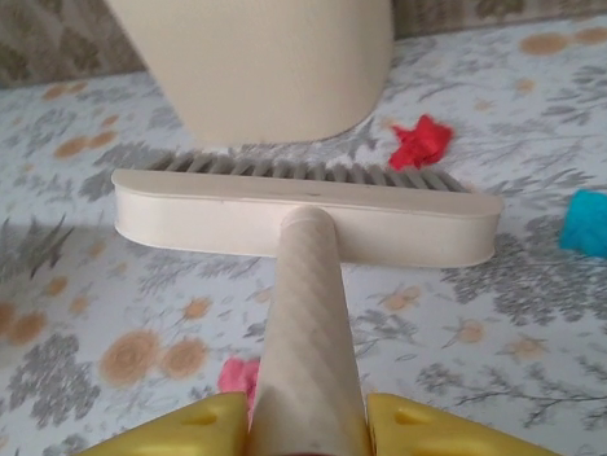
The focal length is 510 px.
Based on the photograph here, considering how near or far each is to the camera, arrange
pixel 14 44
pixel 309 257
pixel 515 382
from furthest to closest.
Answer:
pixel 14 44 → pixel 515 382 → pixel 309 257

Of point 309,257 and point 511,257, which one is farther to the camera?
point 511,257

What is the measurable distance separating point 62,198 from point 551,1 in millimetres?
530

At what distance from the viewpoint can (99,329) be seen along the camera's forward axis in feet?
1.188

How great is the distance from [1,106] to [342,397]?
0.792 meters

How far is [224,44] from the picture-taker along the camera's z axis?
0.381m

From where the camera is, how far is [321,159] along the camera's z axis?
427mm

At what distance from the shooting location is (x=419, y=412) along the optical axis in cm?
8.4

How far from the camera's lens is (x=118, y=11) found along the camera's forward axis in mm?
397

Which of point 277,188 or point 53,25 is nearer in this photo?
point 277,188

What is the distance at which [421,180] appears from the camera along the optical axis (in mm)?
231

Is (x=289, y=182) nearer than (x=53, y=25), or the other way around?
(x=289, y=182)

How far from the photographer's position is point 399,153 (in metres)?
0.375

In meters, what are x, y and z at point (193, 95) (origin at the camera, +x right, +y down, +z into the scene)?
(-0.096, -0.116, 0.441)

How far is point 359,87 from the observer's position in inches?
16.69

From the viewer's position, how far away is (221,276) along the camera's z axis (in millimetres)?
365

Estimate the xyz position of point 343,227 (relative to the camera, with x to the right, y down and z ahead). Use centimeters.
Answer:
(1.5, 0.0, 18.9)

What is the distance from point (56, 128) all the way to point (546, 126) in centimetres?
54.1

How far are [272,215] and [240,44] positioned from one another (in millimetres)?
236

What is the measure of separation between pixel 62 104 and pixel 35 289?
0.344m

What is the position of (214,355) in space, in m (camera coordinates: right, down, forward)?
(-0.057, 0.081, 0.320)

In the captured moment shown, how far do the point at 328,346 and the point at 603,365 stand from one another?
213mm

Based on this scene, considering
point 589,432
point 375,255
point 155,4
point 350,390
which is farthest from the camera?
point 155,4
